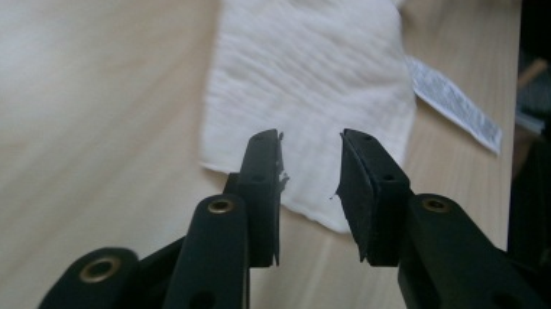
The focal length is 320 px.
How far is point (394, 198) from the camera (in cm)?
7.3
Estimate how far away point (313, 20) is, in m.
0.243
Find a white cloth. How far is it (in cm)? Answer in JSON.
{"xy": [308, 80], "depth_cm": 21.8}
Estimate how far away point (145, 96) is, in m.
0.195
